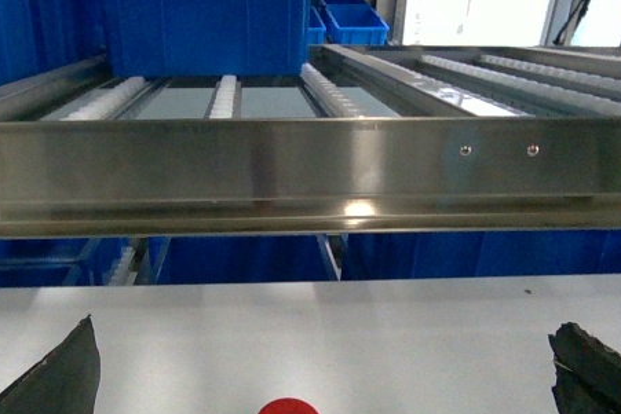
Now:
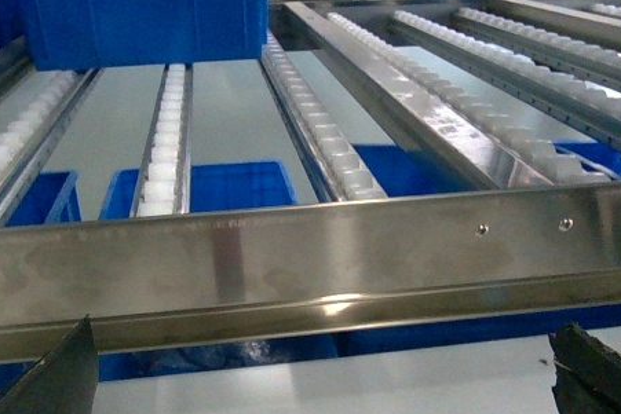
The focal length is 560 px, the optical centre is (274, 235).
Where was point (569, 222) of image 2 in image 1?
[535, 148]
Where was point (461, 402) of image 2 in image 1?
[454, 312]
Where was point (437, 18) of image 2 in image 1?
[459, 60]
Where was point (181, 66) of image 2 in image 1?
[232, 78]
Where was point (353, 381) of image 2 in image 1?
[364, 295]
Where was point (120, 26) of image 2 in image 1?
[184, 42]
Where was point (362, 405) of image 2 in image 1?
[371, 309]
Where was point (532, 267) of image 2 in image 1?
[507, 186]
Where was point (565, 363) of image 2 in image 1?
on the gripper
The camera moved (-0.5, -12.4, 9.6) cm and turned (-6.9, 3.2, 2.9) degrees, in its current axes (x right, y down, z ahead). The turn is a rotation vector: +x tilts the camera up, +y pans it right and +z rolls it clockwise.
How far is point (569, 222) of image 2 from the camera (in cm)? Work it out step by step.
In image 1: (535, 148)
Lens distortion: small
Without the rotation = (535, 148) rotated by (6.9, -3.2, -2.9) degrees = (498, 68)
Parallax in y = 68 - 222 = -154 px
Pixels from centre = 68 - 235 = -167 px
Depth = (focal length × move down - pixels from centre × move ahead) / parallax = (560 × (-12.4) - (-167) × 9.6) / (-154) = (-6944 - (-1603.2)) / (-154) = -5340.8 / (-154) = 34.7 cm
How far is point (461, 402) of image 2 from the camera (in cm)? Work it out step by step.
In image 1: (454, 312)
Lens distortion: small
Without the rotation = (454, 312) rotated by (6.9, -3.2, -2.9) degrees = (421, 235)
Parallax in y = 235 - 402 = -167 px
Pixels from centre = 235 - 235 = 0 px
Depth = (focal length × move down - pixels from centre × move ahead) / parallax = (560 × (-12.4) - 0 × 9.6) / (-167) = (-6944 - 0) / (-167) = -6944 / (-167) = 41.6 cm
